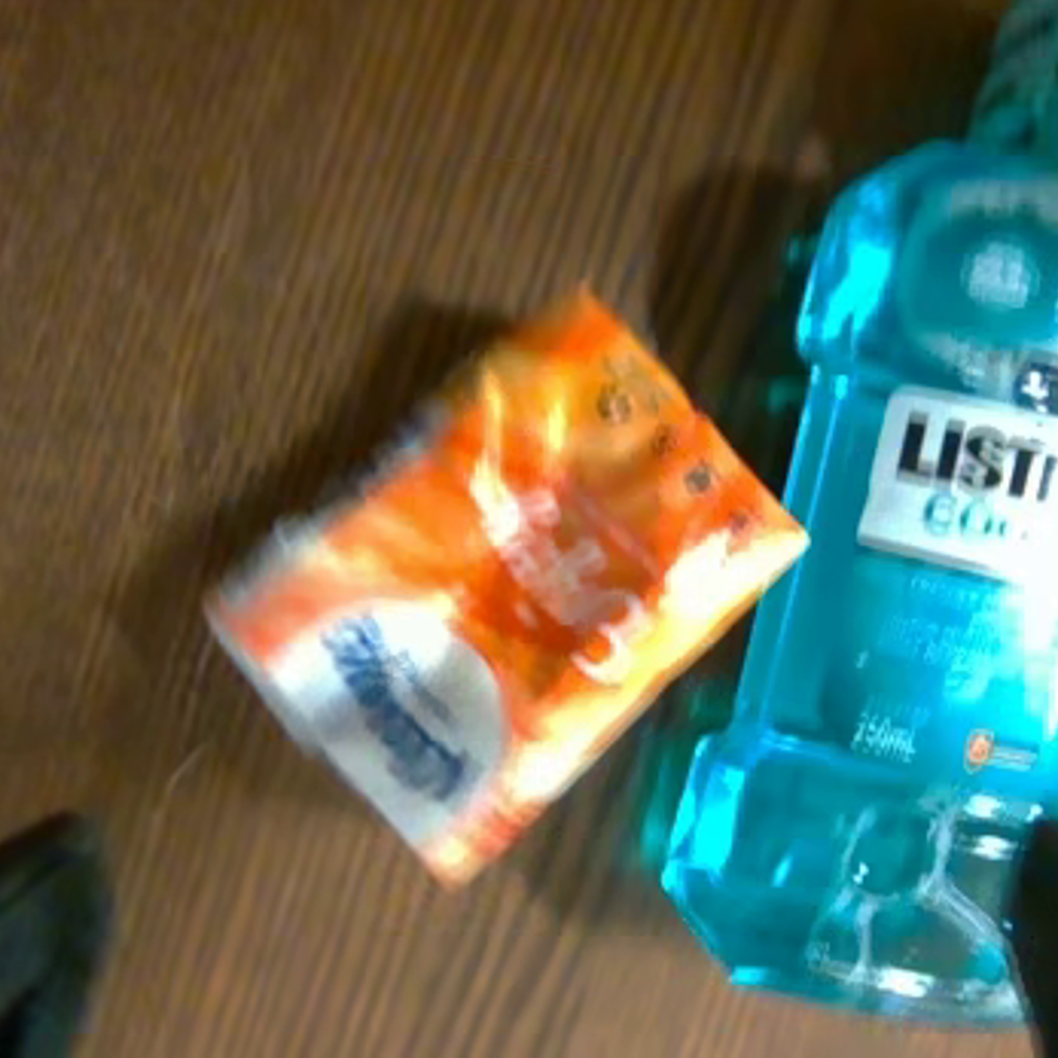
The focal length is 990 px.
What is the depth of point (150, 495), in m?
0.16
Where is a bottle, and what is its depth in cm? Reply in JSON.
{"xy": [1032, 321], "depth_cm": 14.7}
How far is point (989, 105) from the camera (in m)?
0.17
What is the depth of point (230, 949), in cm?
16.4
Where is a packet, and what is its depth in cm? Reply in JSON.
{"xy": [461, 620], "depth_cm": 14.6}
